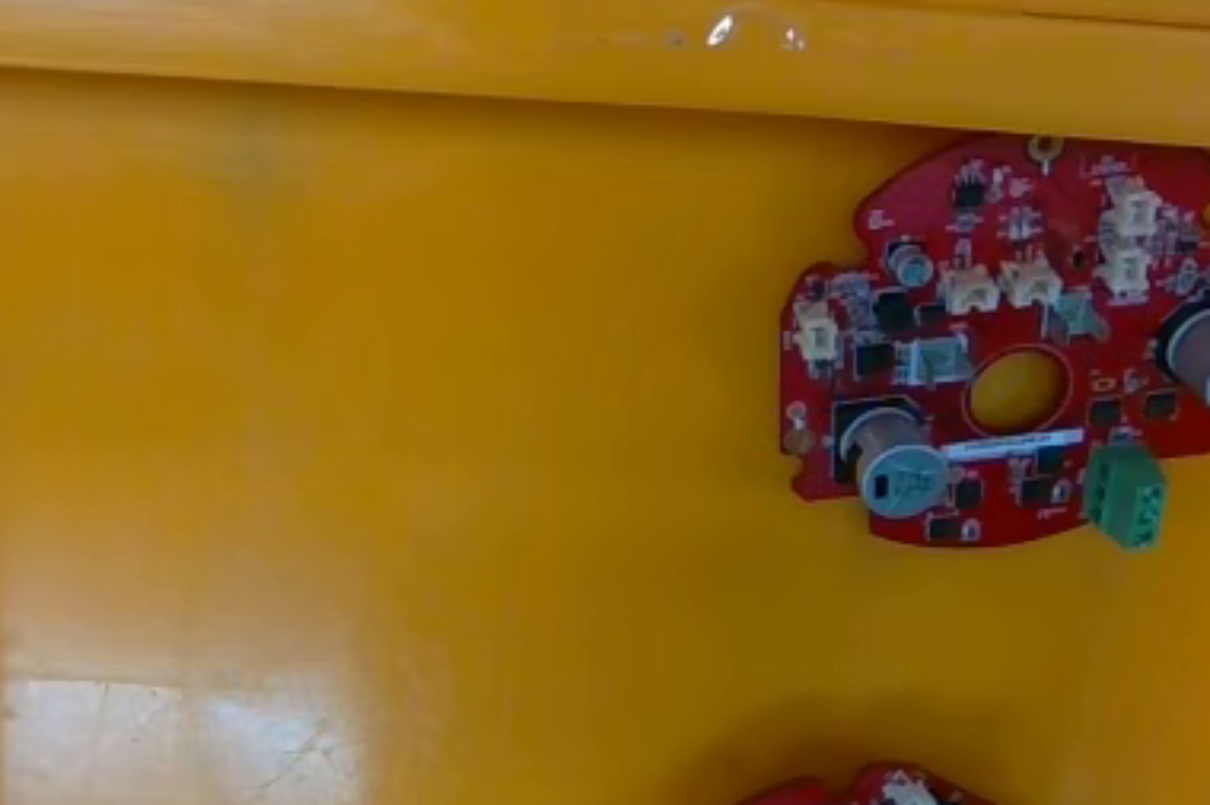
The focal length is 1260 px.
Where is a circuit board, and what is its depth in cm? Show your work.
Position in the image: (972, 256)
Endpoints: (781, 326), (1159, 355)
Span in the image = sqrt((1159 - 781)**2 + (355 - 326)**2) = 379 px
True span ~ 7.2 cm
Distance from the camera = focal length * true span / span in the image = 1260 * 7.2 / 379 = 23.9 cm
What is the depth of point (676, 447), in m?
0.25
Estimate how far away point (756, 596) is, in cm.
26.2
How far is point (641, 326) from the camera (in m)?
0.24
